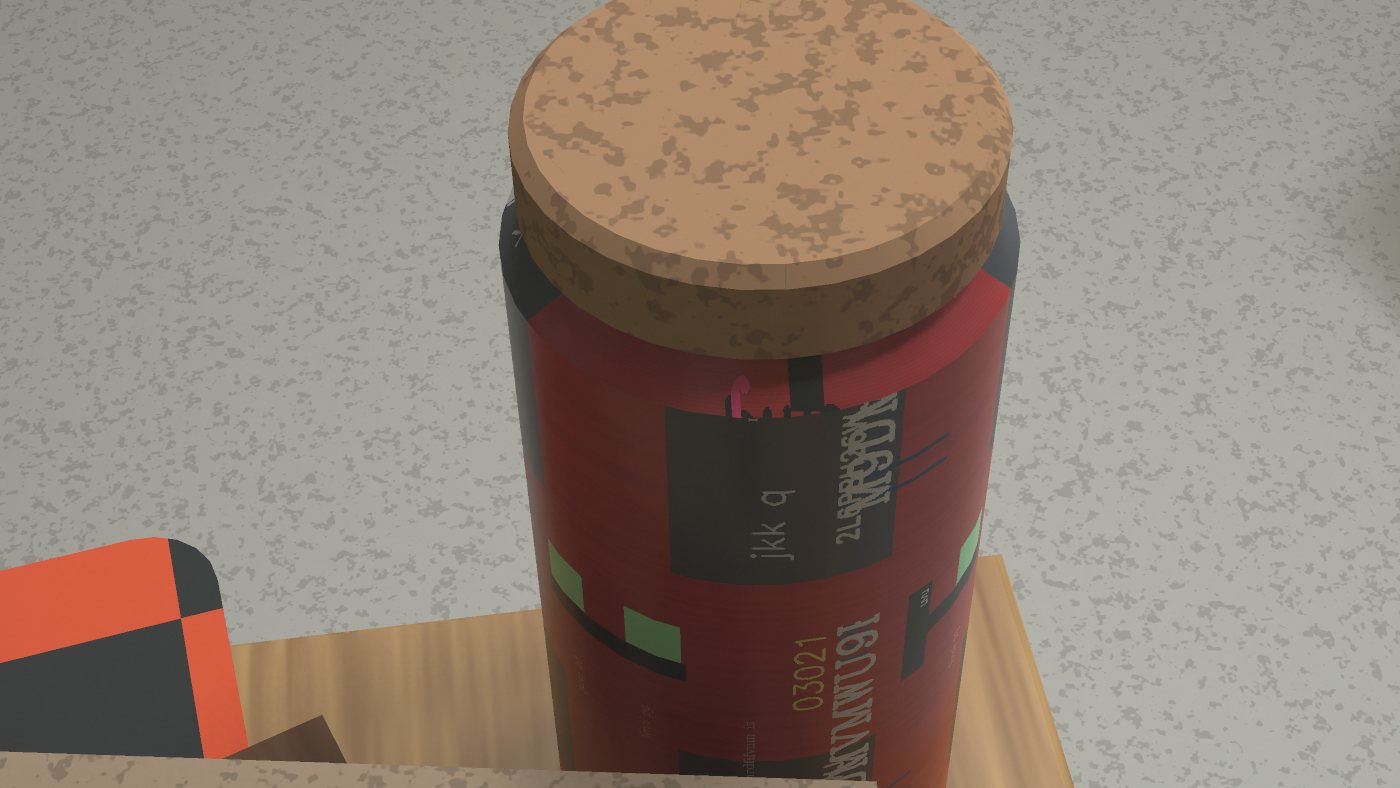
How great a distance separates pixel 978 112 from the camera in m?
0.238

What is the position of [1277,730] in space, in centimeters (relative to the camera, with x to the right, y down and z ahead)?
(35.9, 20.9, 123.1)

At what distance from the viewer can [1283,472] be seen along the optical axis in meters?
1.377

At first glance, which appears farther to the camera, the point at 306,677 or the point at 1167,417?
the point at 1167,417

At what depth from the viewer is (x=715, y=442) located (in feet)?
0.771

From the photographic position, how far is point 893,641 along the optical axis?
10.70 inches

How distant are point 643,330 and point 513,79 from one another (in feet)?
4.917

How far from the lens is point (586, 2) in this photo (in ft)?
5.816

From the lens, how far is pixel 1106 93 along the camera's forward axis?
5.485 feet

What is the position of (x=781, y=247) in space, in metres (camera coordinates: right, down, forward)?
(0.009, -0.016, 0.222)

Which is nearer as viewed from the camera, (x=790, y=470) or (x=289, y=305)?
(x=790, y=470)

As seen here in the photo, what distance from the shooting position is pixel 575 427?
24.6 cm

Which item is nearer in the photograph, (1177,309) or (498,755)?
(498,755)

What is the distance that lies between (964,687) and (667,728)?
3.62 inches

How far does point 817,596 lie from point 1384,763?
1058 millimetres

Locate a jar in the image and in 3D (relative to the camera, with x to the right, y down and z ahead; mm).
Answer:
[758, 379], at (7, -2, 231)

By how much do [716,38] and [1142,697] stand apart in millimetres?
1065

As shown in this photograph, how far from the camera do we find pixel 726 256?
221mm
